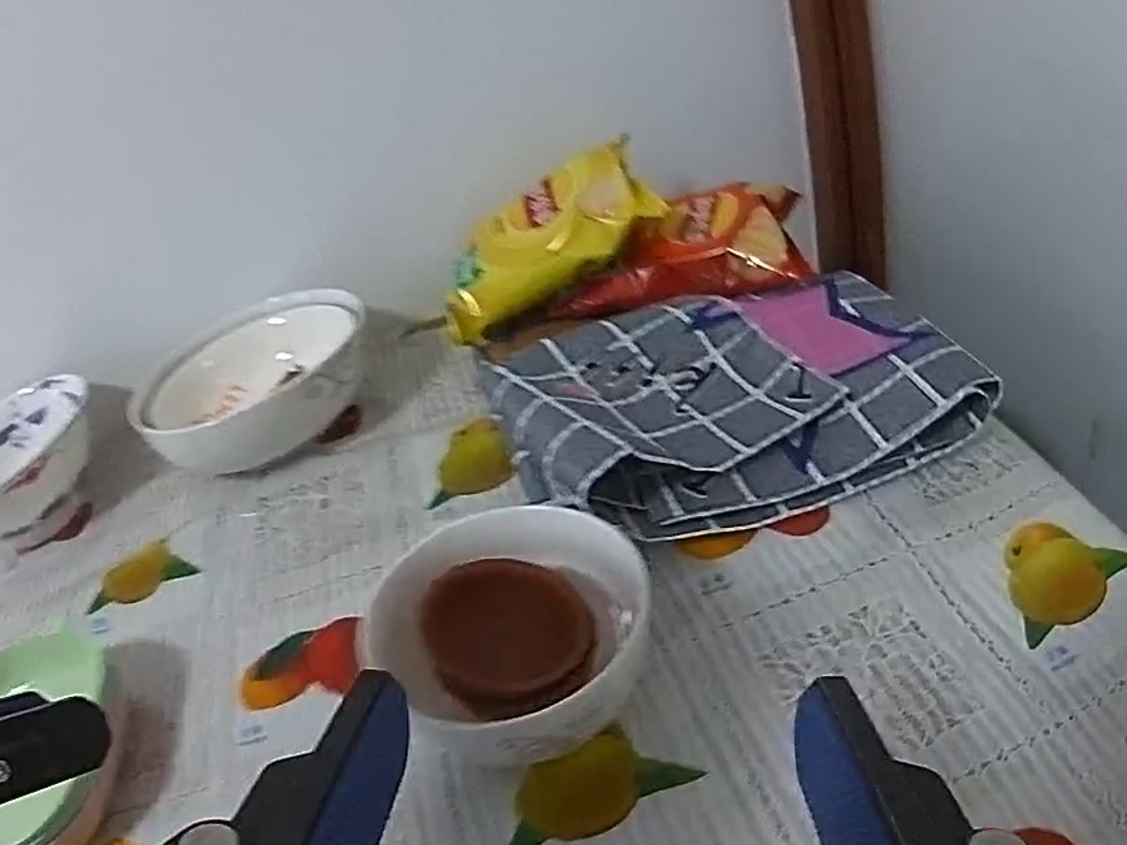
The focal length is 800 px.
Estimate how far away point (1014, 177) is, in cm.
50.6
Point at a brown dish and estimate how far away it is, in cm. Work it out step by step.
Position in the image: (507, 629)
Edge pixels: (430, 660), (589, 607)
Span in the image = √((589 − 430)² + (660 − 607)²) = 168 px
Physical span ≈ 7.1 cm
Depth = focal length × physical span ÷ span in the image = 800 × 7.1 ÷ 168 = 33.8 cm
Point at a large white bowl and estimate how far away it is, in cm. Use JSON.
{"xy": [16, 476], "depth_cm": 47.5}
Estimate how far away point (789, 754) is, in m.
0.312
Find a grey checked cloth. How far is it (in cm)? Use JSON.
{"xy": [710, 412], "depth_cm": 45.6}
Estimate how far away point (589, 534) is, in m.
0.358
